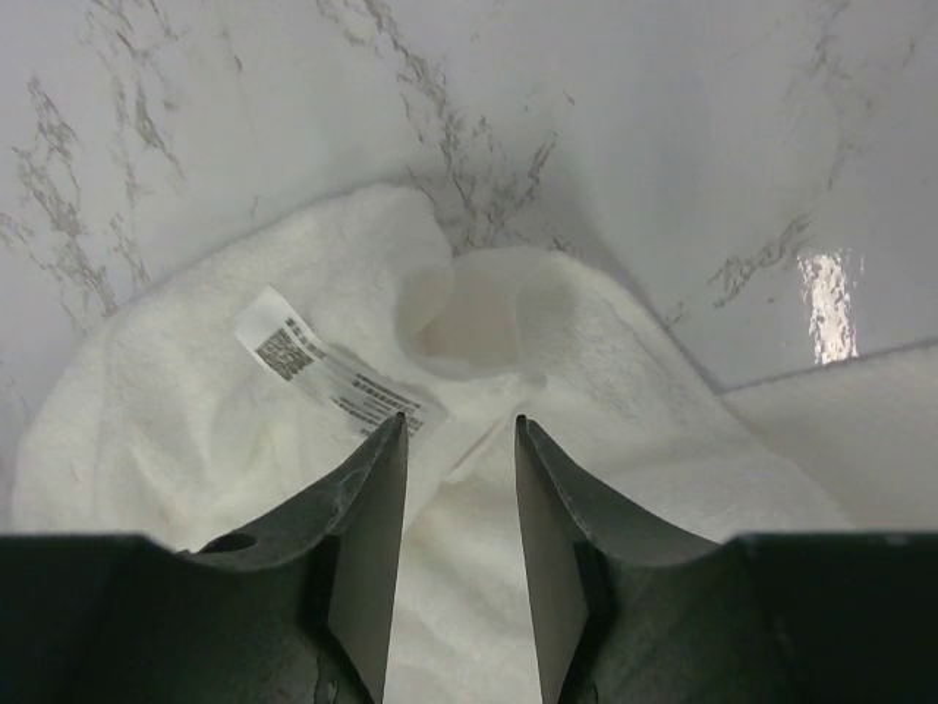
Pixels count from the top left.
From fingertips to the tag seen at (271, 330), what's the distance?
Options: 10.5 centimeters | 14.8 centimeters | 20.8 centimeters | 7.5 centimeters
7.5 centimeters

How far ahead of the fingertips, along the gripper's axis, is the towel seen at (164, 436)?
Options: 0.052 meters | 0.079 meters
0.079 meters

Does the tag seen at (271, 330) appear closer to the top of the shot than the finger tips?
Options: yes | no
yes

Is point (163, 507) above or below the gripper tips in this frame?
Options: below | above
below

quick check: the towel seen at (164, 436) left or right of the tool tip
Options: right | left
left

